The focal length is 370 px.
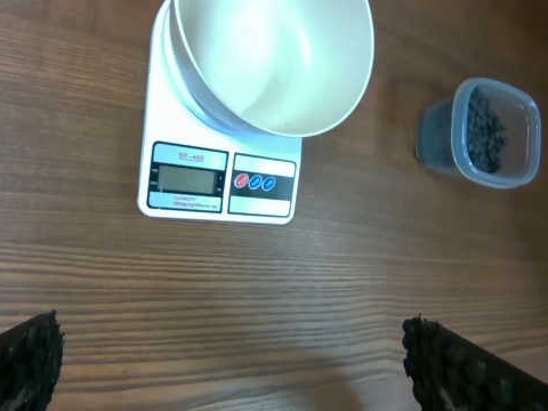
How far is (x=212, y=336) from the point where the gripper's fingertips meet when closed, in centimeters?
27.0

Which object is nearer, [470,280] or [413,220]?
[413,220]

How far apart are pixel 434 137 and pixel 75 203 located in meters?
0.40

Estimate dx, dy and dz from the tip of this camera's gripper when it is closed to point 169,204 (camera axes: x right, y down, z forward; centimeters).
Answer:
(-7.8, -3.4, 21.0)

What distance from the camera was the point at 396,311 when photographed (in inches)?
18.68

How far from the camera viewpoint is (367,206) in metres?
0.45

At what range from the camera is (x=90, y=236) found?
0.29m

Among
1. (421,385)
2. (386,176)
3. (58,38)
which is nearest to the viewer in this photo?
(421,385)

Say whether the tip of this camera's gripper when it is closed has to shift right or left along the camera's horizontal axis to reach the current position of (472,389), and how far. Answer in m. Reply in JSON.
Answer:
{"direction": "right", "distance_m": 0.049}

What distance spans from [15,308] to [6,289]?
1.6 cm

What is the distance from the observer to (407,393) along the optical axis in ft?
1.59

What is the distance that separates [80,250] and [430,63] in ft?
1.58

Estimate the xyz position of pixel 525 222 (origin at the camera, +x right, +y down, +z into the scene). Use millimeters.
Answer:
(406, 27, 632)

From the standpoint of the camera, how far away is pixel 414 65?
490 millimetres

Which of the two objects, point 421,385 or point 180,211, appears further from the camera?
point 180,211

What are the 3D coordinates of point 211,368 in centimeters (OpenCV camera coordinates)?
(-5.9, 15.3, 34.4)

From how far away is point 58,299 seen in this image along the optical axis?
0.903 ft

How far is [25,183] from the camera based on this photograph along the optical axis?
26.3 centimetres

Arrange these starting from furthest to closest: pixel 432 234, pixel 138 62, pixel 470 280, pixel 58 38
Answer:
pixel 470 280 → pixel 432 234 → pixel 138 62 → pixel 58 38

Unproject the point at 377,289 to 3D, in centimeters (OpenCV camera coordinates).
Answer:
(12.3, 10.1, 45.6)

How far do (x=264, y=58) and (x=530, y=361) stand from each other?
2.147ft

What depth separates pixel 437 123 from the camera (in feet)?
1.48

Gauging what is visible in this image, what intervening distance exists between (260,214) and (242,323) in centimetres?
10.9

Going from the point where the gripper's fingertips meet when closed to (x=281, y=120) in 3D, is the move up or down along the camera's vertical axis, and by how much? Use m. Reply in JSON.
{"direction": "up", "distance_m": 0.108}

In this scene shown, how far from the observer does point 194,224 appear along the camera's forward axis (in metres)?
0.34

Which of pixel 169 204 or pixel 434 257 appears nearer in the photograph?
pixel 169 204

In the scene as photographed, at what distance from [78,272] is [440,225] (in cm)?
44.6
